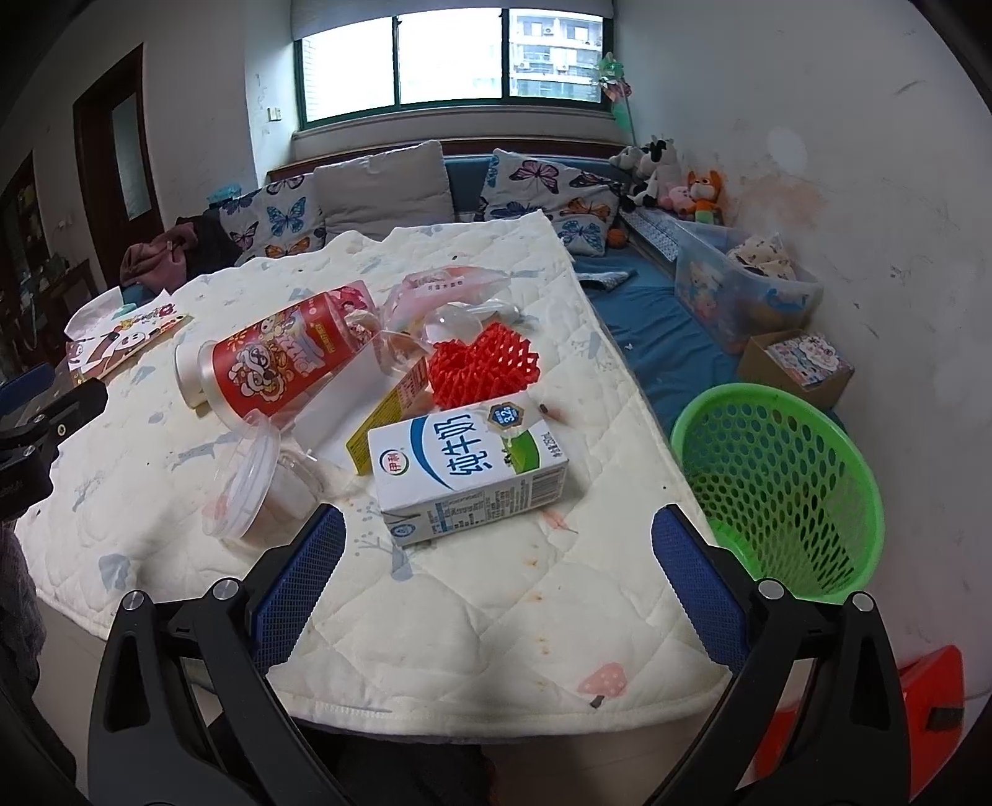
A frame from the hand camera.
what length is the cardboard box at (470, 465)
Roughly 10.4 centimetres

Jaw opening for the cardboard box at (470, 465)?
Roughly 7.1 centimetres

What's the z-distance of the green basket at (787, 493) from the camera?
Roughly 38.4 centimetres

